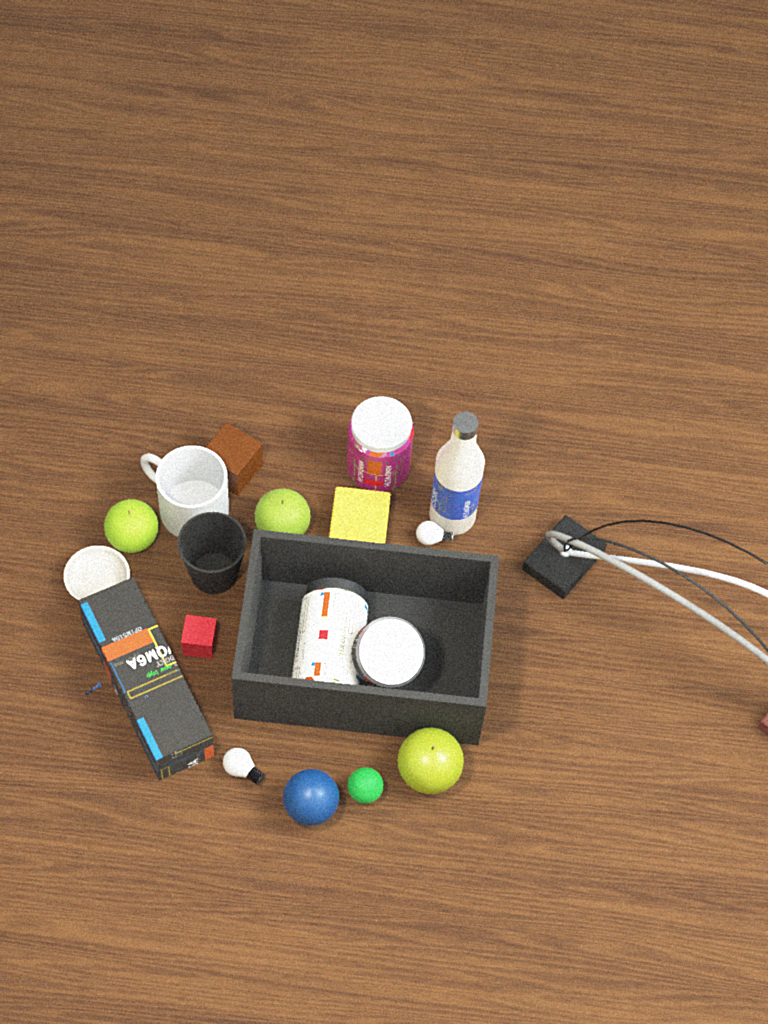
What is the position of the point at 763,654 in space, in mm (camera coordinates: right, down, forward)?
(455, 171, 2504)

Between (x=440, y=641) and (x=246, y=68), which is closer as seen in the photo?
(x=440, y=641)

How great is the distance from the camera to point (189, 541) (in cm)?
260.6

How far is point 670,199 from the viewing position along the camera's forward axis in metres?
2.96

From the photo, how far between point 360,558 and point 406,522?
0.489ft

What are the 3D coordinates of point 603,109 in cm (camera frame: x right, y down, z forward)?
(31.8, -58.4, 302.9)

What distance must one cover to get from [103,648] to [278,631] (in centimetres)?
22.6

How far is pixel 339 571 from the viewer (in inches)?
102.24

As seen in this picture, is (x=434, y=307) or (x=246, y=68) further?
(x=246, y=68)

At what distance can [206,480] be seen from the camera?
106.21 inches

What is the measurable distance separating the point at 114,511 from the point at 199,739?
33.2cm

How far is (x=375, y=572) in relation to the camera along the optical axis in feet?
8.49

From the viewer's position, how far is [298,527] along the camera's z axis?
2.63 metres

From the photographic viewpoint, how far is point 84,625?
2593mm

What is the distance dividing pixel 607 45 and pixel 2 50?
887 mm

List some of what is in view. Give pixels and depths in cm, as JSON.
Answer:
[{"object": "box", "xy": [146, 678], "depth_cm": 249.8}, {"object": "bottle", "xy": [458, 477], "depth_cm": 255.9}]

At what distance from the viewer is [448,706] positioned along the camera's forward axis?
2453 millimetres

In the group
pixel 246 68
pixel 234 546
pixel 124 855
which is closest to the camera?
pixel 124 855
